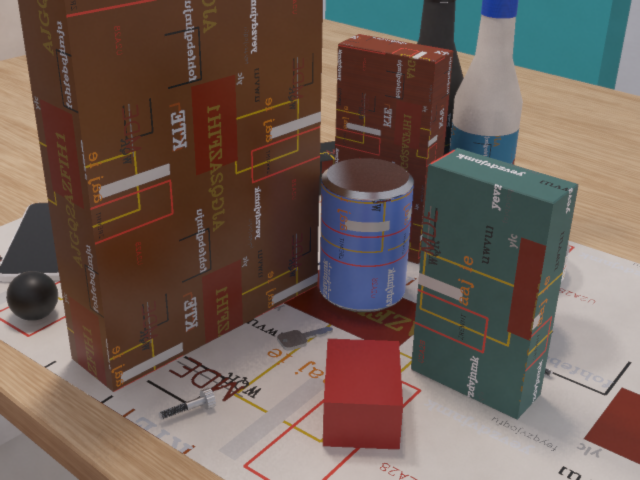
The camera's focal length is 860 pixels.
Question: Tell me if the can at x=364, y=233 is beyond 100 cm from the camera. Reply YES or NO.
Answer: NO

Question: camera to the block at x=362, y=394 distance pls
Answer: 55.9 cm

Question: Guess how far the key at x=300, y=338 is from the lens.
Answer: 67.2 cm

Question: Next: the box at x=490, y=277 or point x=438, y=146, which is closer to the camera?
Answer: The box at x=490, y=277

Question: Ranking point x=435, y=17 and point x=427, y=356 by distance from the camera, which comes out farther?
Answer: Point x=435, y=17

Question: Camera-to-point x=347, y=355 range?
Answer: 59.6 cm

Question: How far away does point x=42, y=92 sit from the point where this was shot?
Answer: 53.5 cm

